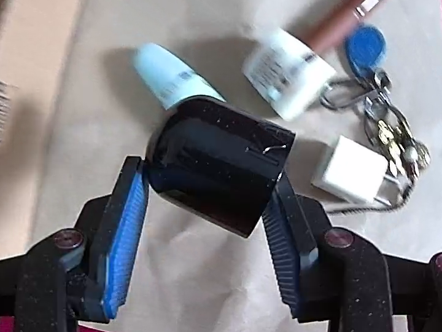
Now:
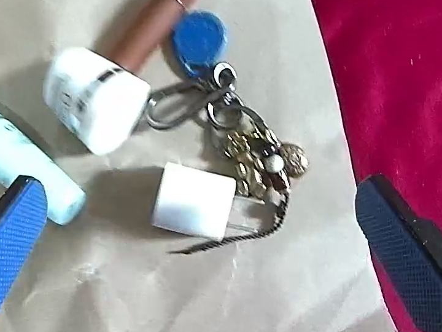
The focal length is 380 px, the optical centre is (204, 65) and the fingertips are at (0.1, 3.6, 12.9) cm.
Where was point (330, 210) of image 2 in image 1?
[437, 201]
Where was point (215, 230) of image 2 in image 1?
[368, 197]
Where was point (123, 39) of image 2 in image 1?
[313, 33]
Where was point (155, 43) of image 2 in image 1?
[334, 42]
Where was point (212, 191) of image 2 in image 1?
[371, 165]
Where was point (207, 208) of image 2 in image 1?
[364, 179]
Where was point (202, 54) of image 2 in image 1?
[367, 59]
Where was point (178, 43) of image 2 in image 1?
[351, 47]
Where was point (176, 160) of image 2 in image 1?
[345, 136]
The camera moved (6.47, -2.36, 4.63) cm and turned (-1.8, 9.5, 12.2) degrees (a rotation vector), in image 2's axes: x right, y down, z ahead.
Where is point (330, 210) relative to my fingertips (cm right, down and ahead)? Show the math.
Same point in image 1: (437, 201)
Lens distortion: noticeable, but triangulation still works here
Without the rotation = (437, 201) rotated by (1.8, -9.5, -12.2) degrees = (376, 136)
Disparity in y = 136 - 210 = -74 px
Pixels from centre = 136 - 65 = 71 px
Depth = (focal length * move down - pixels from centre * move ahead) / disparity = (380 * (-2.36) - 71 * 4.63) / (-74) = (-896.8 - 328.73) / (-74) = -1225.53 / (-74) = 16.6 cm
Right of the camera ~ 6.1 cm
Down from the camera ~ 7.0 cm
From the fingertips = (right, down, depth) - fingertips = (6.1, 7.0, 16.6) - (0.1, 3.6, 12.9) = (6.0, 3.4, 3.7) cm
Is that point where the fingertips would close? no
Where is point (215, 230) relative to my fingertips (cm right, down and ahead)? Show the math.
Same point in image 1: (368, 197)
Lens distortion: too large to triangulate
Depth ~ 15.5 cm
Right of the camera ~ 0.5 cm
Down from the camera ~ 7.2 cm
From the fingertips = (right, down, depth) - fingertips = (0.5, 7.2, 15.5) - (0.1, 3.6, 12.9) = (0.4, 3.6, 2.6) cm
Is that point where the fingertips would close? no
